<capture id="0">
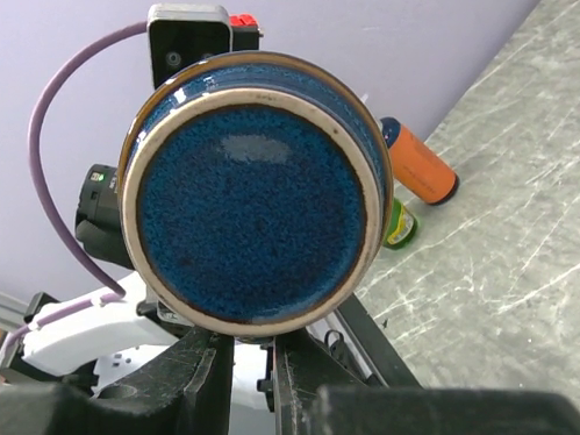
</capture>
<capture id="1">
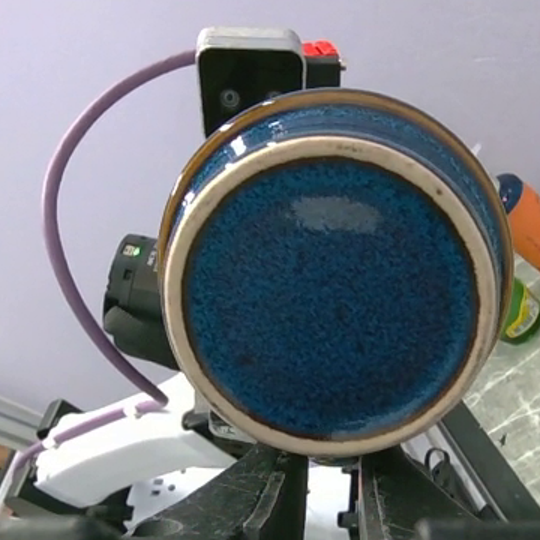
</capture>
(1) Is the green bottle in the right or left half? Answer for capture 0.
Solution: right
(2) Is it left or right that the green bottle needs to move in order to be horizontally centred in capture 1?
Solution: left
